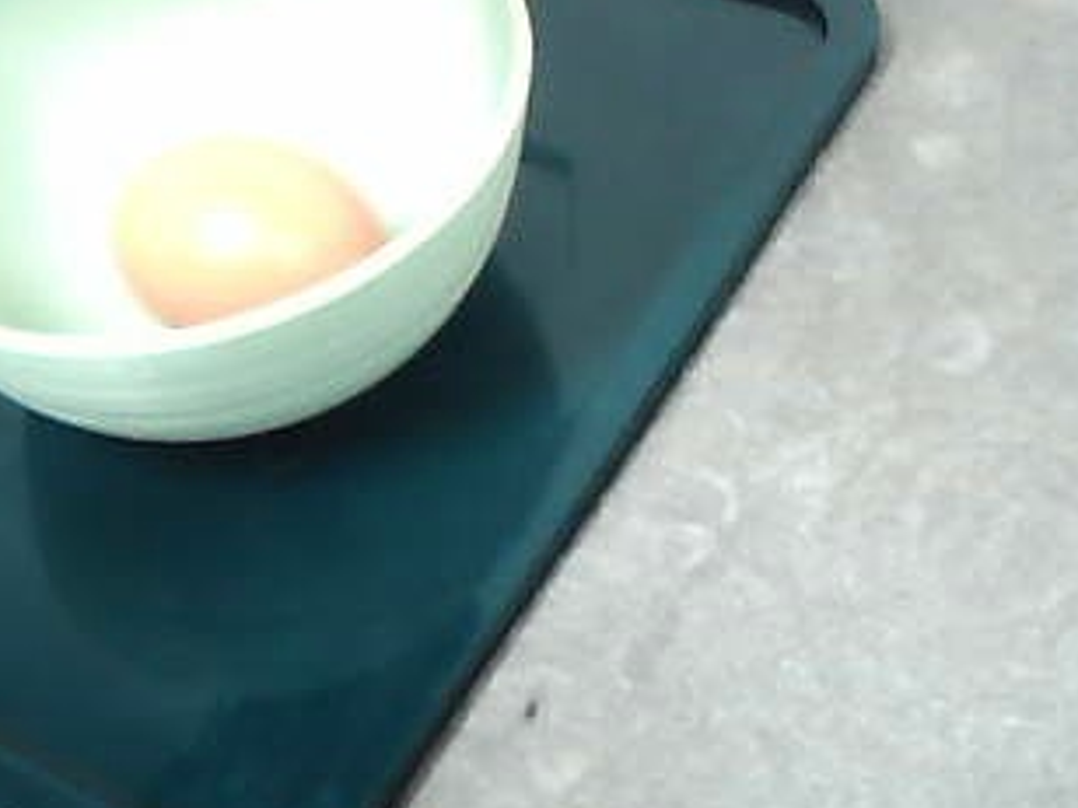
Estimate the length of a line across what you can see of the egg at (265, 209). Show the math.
Actual span ≈ 5.1 cm
Opposite edges: (117, 260), (349, 182)
Span in pixels = √((349 − 117)² + (260 − 182)²) = 245 px
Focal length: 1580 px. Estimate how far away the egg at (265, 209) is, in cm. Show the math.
Distance from the camera = focal length × actual span ÷ span in pixels = 1580 × 5.1 ÷ 245 = 32.9 cm
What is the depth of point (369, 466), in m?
0.317
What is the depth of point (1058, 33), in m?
0.363
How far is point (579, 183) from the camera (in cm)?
35.1
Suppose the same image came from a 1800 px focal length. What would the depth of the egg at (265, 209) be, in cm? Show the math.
Distance from the camera = focal length × actual span ÷ span in pixels = 1800 × 5.1 ÷ 245 = 37.5 cm
